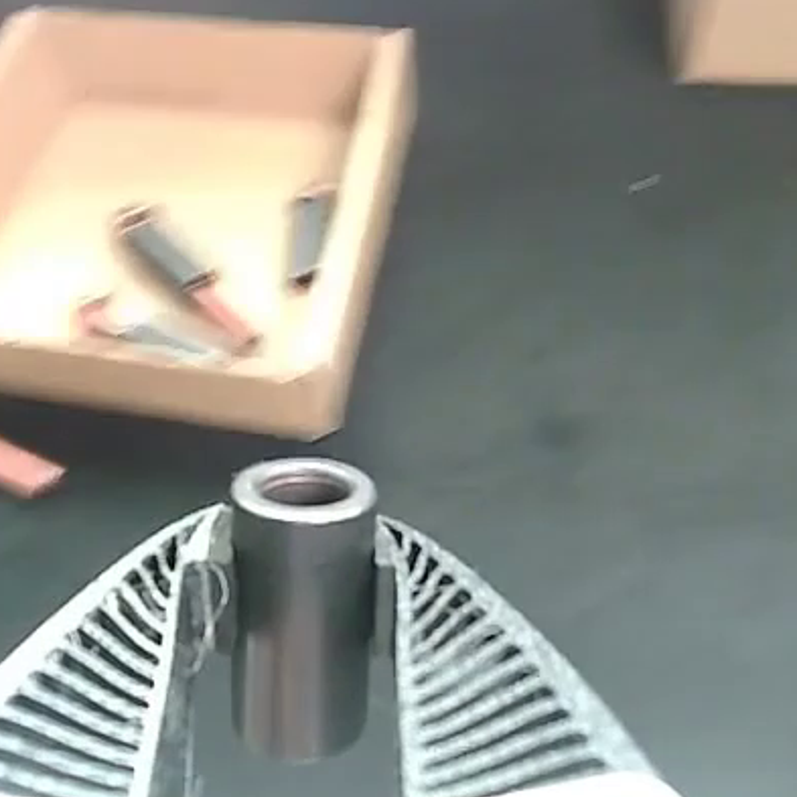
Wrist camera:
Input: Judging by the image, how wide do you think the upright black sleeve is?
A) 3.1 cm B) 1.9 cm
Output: B
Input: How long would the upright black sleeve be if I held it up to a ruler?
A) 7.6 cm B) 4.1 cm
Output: B
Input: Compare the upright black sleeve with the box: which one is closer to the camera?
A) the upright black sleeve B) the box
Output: A
